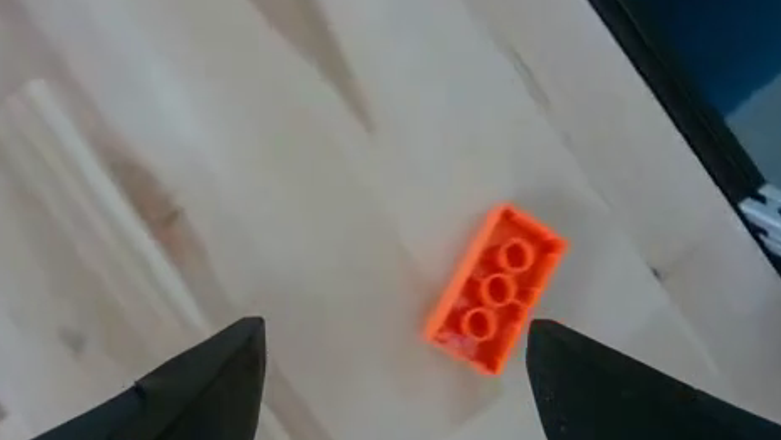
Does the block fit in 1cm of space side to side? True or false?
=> false
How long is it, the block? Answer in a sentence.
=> The true length of the block, not its pixel size, is 6.6cm.
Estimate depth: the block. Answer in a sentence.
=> From the viewpoint of this photo, the block is 22.9cm away.
